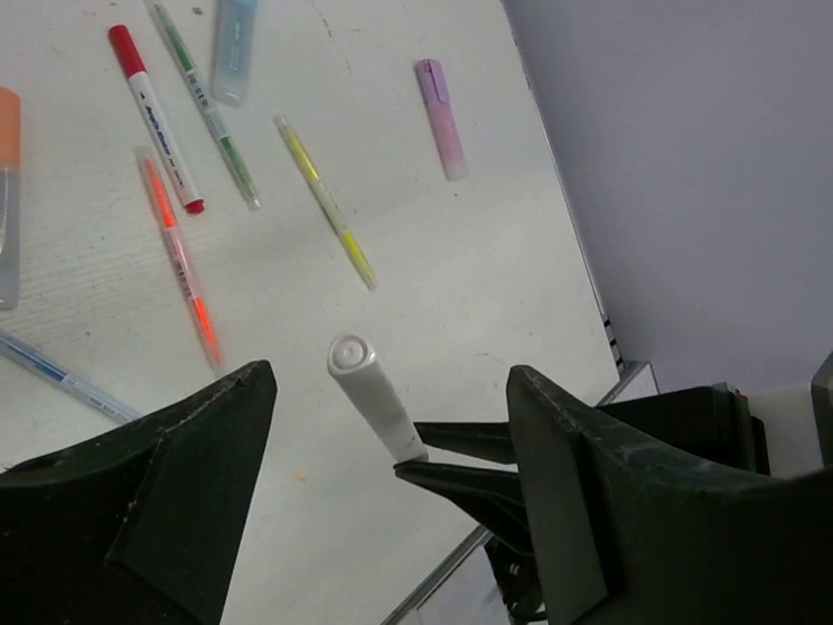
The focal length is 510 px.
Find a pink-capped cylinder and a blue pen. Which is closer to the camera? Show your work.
Pink-capped cylinder: pixel (430, 70), depth: about 48.9 cm
Blue pen: pixel (87, 393), depth: about 28.7 cm
Compare the depths: 28.7 < 48.9
Closer: blue pen
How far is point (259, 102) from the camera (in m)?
0.383
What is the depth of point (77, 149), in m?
0.303
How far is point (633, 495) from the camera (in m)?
0.065
